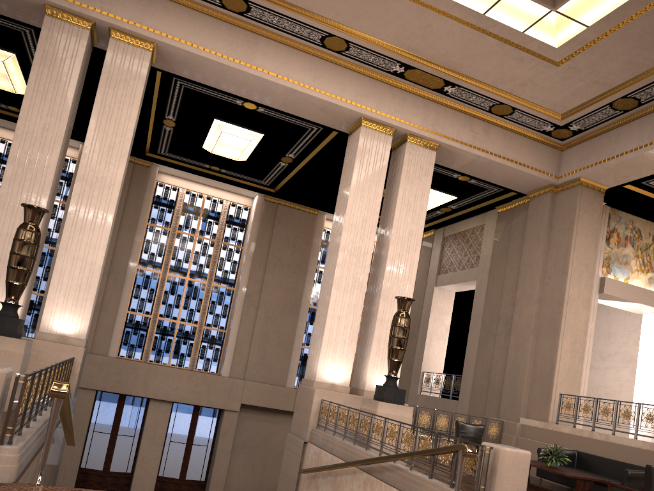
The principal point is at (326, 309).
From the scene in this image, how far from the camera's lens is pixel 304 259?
17680 millimetres

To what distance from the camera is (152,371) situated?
51.2 ft

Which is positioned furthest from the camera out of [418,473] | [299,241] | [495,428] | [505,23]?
[299,241]

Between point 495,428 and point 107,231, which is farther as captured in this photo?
point 495,428

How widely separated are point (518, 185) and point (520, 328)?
3346mm

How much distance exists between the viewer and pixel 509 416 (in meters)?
12.4

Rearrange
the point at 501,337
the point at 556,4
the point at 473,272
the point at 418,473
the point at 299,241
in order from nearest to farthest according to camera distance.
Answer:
the point at 418,473 < the point at 556,4 < the point at 501,337 < the point at 473,272 < the point at 299,241

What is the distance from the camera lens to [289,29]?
10195 mm

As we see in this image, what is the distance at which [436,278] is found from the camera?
56.0ft

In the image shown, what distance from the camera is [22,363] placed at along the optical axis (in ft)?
24.8

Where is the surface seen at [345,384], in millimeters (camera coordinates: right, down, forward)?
(360, 1421, 10760)

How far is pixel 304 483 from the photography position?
9797mm

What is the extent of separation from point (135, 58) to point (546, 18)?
6.82 metres

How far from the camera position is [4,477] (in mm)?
4117

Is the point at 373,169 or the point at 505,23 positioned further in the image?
the point at 373,169

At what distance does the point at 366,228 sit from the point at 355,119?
2.24m

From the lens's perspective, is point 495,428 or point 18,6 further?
point 495,428

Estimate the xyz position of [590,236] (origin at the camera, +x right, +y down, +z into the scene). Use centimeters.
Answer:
(568, -158, 1213)

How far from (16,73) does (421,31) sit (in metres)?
8.66

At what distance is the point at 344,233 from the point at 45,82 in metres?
5.69

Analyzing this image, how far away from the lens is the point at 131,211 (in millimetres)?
15991

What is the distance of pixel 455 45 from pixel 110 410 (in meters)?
12.5

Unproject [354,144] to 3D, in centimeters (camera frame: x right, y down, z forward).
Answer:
(55, -333, 1134)
